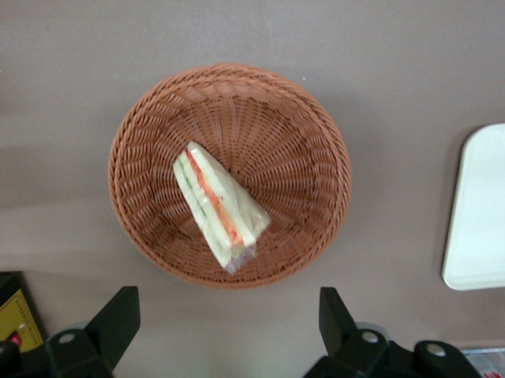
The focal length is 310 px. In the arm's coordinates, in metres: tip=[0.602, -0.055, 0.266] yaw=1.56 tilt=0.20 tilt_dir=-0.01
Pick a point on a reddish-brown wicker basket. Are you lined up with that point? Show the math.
Reddish-brown wicker basket: pixel (316, 149)
Spot straight below the gripper: (243, 164)
Offset right in the picture: about 0.090 m
Offset up in the picture: about 0.022 m
Picture right, in the arm's axes = (cos(yaw), sin(yaw)) = (cos(1.56), sin(1.56)) = (0.011, 1.000)
Picture up, in the arm's axes = (-sin(yaw), cos(yaw)) = (-1.000, 0.011)
Move = offset right * picture right + offset up * picture up = 0.090 * (0.011, 1.000) + 0.022 * (-1.000, 0.011) = (-0.021, 0.090) m
New position = tip + move = (0.602, -0.055) + (-0.021, 0.090) = (0.581, 0.035) m
Distance to move = sqrt((-0.021)^2 + 0.090^2) = 0.092 m
Lined up (within 0.02 m)? 0.092 >= 0.02, so no
